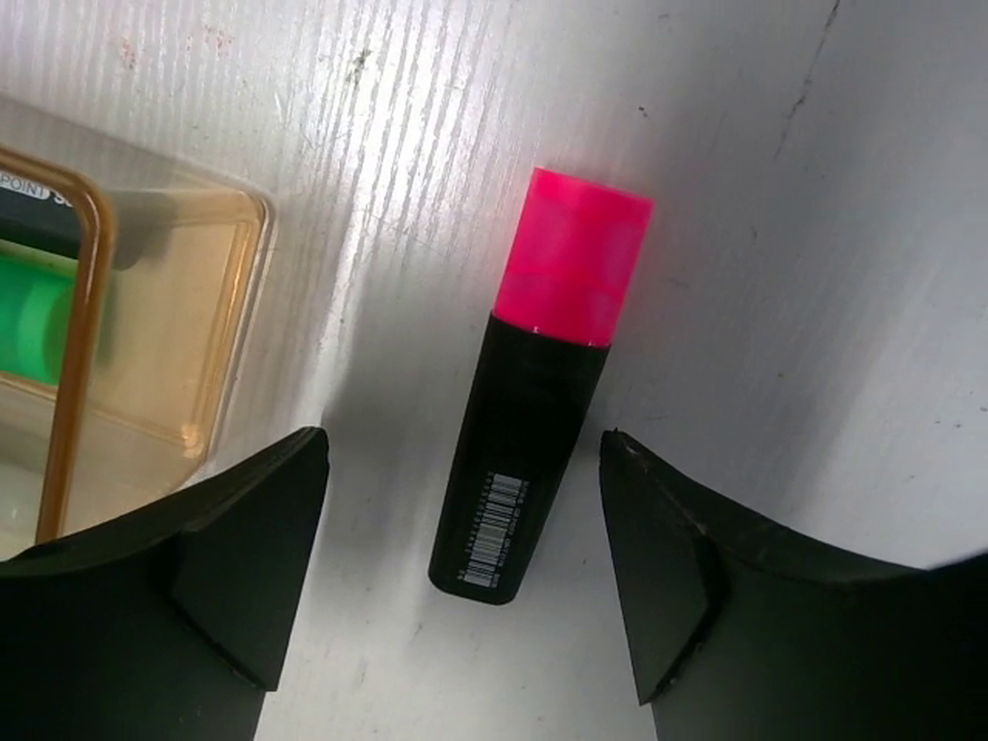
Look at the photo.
### The green highlighter sideways from the fingers: how far in centimeters?
My estimate is 9.2 centimeters left.

### If we only count the gripper's forward direction, how far is the green highlighter from the fingertips in centimeters?
1.4 centimeters from the fingertips.

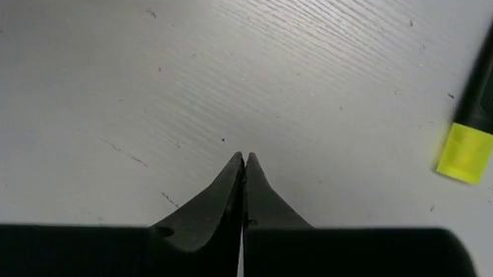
### The yellow-ended highlighter sideways from the fingers: how far in centimeters?
My estimate is 13.9 centimeters right.

### If we only count the gripper's forward direction, how far is the yellow-ended highlighter from the fingertips in centimeters?
6.9 centimeters from the fingertips.

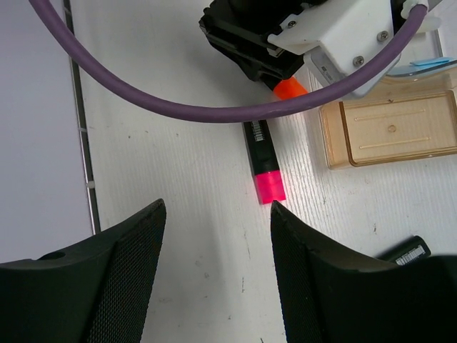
### The pink-ended highlighter sideways from the fingers: how far in centimeters?
My estimate is 3.8 centimeters right.

### If we only count the gripper's forward direction, how far is the pink-ended highlighter from the fingertips in centimeters?
13.4 centimeters from the fingertips.

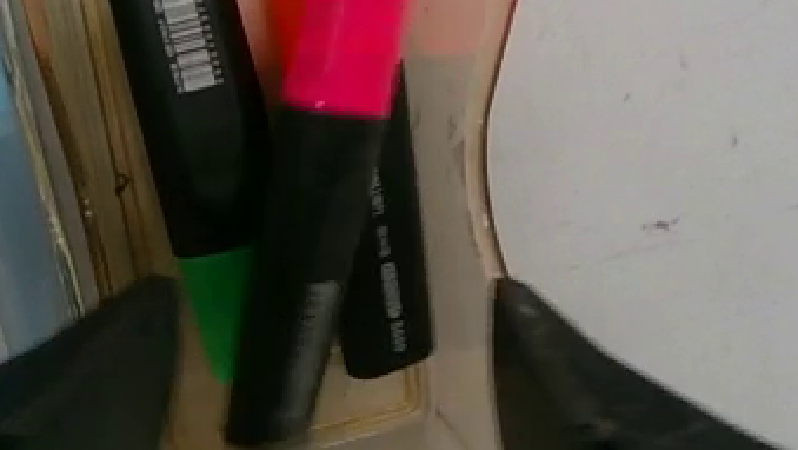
### The orange-capped highlighter at (x=384, y=316) sideways from the fingers: how far in centimeters?
My estimate is 1.0 centimeters right.

### If we only count the gripper's forward direction, how far is the green-ended highlighter at (x=189, y=69) from the fingertips in centimeters?
5.6 centimeters from the fingertips.

